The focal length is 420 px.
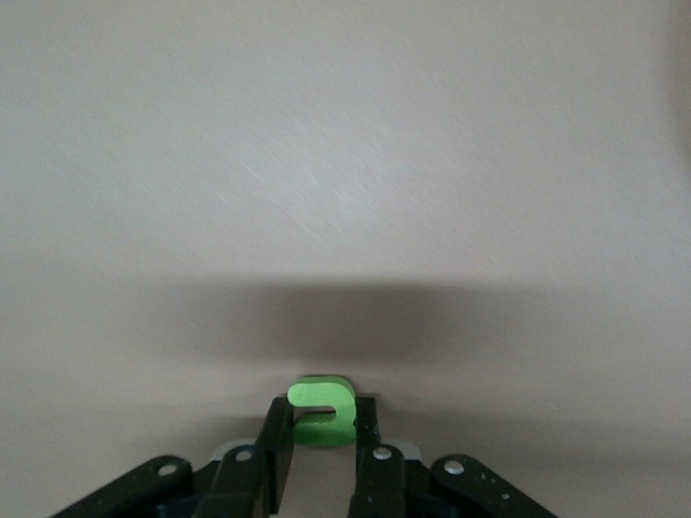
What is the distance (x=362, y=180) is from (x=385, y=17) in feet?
0.202

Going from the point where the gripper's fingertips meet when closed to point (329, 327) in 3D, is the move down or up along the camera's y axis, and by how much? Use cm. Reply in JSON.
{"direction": "up", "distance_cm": 3.8}

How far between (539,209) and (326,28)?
106 mm

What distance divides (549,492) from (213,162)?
7.26 inches

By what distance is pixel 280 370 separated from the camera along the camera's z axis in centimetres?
16.2

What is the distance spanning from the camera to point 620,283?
16.1 centimetres

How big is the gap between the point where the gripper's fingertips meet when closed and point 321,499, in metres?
0.031

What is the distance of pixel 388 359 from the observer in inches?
6.38

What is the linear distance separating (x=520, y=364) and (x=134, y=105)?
17.8cm

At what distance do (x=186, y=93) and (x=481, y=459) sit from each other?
18.2 cm

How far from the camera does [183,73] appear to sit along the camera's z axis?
157 millimetres

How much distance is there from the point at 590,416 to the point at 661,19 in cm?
15.3

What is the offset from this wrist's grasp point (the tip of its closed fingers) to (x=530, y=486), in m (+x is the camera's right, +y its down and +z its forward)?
(0.083, 0.026, 0.001)

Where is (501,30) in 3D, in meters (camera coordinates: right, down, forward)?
(0.057, -0.088, 0.156)

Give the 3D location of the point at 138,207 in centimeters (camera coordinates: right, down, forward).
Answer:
(-8.0, -2.1, 15.9)

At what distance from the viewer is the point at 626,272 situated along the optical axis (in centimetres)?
16.1

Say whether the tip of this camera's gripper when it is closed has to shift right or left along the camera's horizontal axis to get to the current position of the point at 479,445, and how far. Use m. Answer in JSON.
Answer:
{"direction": "right", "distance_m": 0.062}

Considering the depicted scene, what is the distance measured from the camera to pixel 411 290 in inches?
6.33

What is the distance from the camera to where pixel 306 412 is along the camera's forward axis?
0.156m

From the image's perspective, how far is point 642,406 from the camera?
0.163m

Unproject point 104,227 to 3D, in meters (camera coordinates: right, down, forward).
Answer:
(-0.094, -0.014, 0.159)

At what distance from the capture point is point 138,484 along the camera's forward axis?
0.337 feet
